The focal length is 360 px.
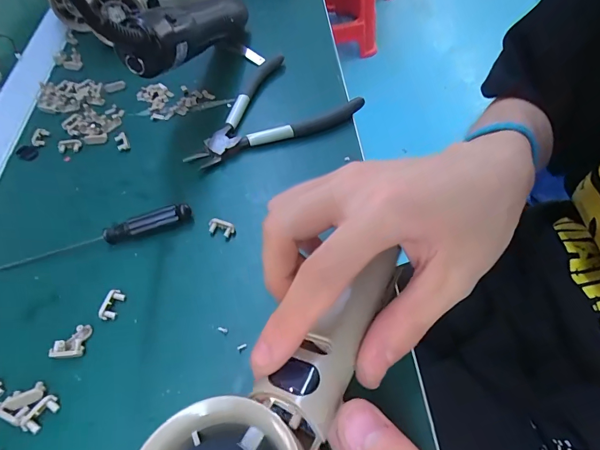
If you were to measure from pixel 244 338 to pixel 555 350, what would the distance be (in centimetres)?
25.7

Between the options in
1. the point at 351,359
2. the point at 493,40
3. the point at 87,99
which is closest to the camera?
the point at 351,359

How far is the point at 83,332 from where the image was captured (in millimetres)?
221

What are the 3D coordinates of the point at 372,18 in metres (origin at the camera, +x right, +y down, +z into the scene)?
(0.283, -0.798, 1.409)

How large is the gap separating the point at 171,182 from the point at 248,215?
0.230ft

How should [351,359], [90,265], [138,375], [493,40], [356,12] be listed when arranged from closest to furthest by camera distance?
[351,359] < [138,375] < [90,265] < [356,12] < [493,40]

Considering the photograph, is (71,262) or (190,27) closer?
(71,262)

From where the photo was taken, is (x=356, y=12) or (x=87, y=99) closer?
(x=87, y=99)

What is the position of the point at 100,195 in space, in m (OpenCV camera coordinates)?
(-0.155, -0.023, 0.283)

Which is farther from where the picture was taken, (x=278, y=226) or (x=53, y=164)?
(x=53, y=164)

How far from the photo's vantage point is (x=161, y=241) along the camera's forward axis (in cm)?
26.0

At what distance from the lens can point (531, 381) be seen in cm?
29.5

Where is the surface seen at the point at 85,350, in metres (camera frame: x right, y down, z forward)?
(-0.129, 0.075, 0.218)

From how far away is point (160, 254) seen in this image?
257 mm

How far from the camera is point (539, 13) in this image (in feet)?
0.930

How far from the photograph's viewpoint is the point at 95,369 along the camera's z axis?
8.39 inches

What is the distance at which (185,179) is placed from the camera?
0.286 meters

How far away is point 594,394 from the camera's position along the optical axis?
0.914 ft

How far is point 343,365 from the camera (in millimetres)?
144

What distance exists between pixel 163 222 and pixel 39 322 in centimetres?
9.6

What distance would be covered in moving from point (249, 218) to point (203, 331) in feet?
0.281

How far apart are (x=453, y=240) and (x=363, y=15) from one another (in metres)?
1.505

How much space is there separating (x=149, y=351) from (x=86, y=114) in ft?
0.762
